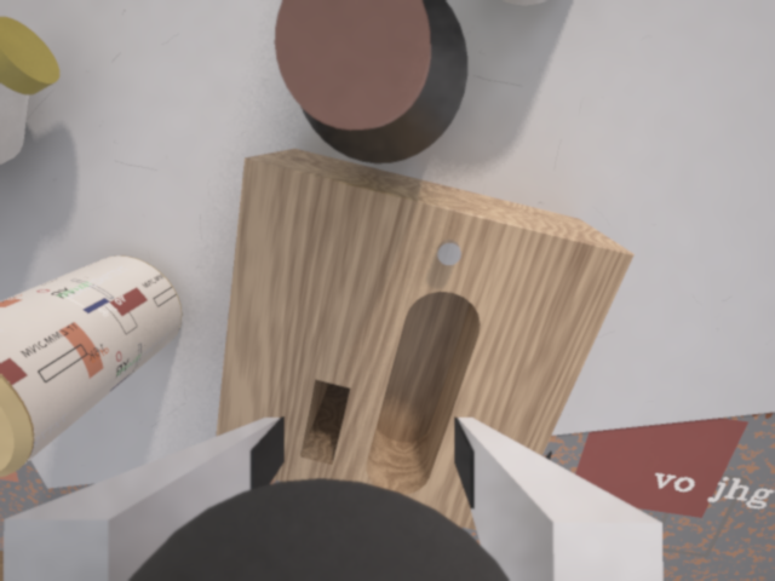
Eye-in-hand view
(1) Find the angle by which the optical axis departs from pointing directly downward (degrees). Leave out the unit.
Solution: 21
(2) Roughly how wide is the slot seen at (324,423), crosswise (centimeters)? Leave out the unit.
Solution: 1.8
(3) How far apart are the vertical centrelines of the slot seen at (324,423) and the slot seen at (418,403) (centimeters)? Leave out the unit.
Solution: 4.9
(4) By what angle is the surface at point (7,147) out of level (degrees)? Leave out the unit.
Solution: 81
